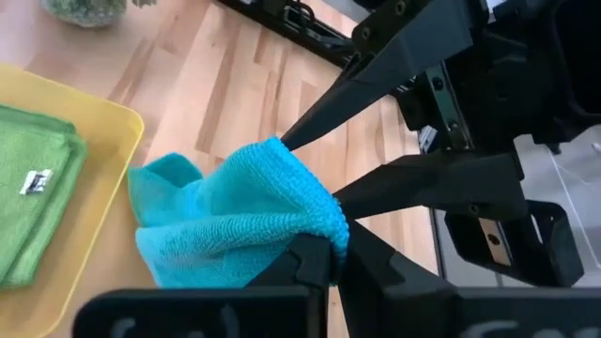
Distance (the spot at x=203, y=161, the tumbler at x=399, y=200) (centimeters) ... not in the image
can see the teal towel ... true
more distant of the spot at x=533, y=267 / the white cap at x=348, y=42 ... white cap not found
